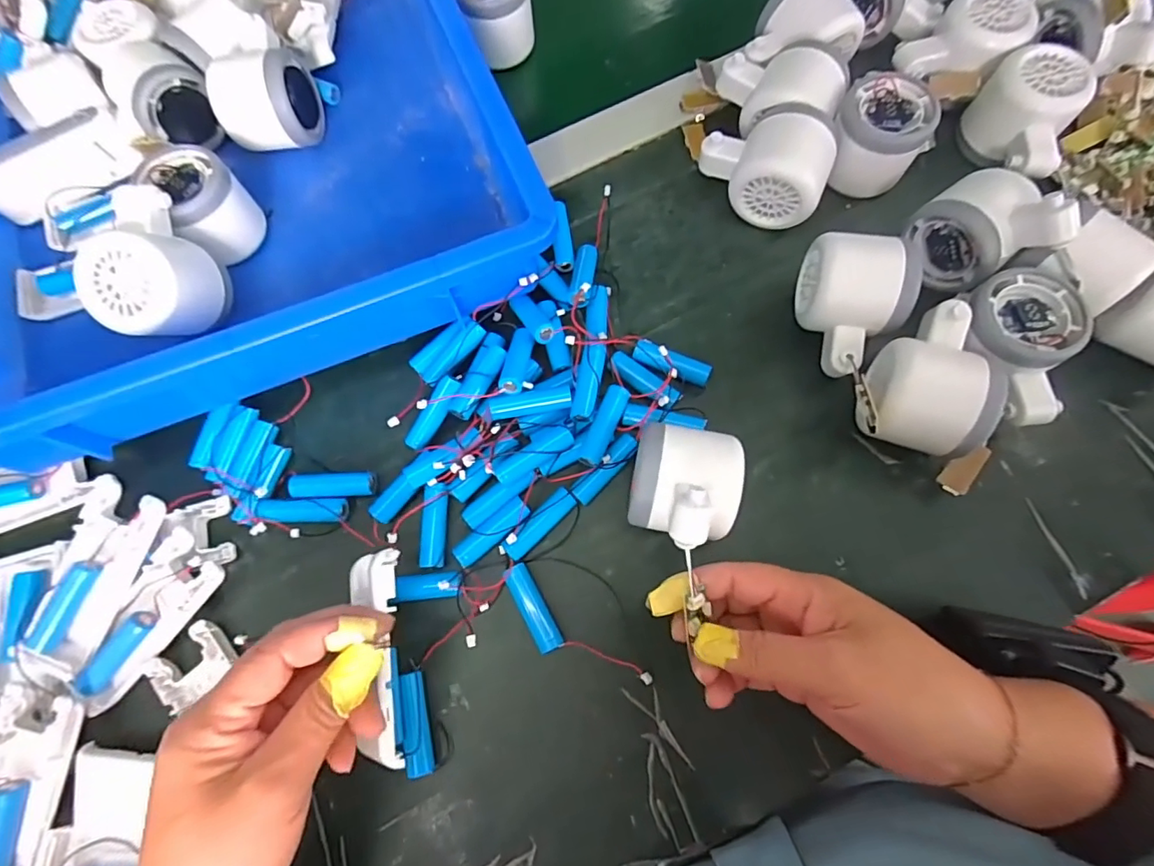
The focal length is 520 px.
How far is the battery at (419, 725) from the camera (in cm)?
28.3
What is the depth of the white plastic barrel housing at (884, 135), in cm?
35.6
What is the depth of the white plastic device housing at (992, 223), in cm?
32.2
